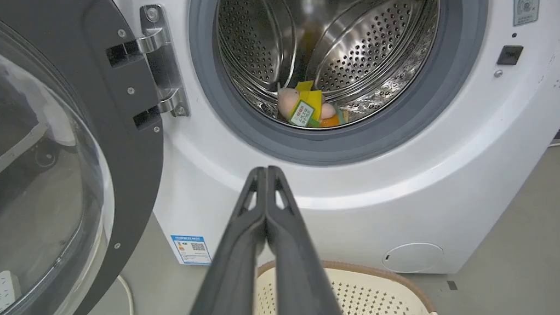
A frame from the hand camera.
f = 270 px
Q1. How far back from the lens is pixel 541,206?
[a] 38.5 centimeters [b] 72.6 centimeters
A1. [b]

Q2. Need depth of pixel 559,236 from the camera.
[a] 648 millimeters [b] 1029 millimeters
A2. [a]

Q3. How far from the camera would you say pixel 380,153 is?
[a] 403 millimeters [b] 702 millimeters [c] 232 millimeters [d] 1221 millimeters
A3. [a]

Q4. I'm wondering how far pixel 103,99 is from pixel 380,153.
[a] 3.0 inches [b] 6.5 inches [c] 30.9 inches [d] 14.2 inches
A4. [d]

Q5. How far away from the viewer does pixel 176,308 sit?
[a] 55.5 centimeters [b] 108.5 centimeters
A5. [a]

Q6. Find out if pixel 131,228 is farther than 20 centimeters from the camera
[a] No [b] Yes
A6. [b]

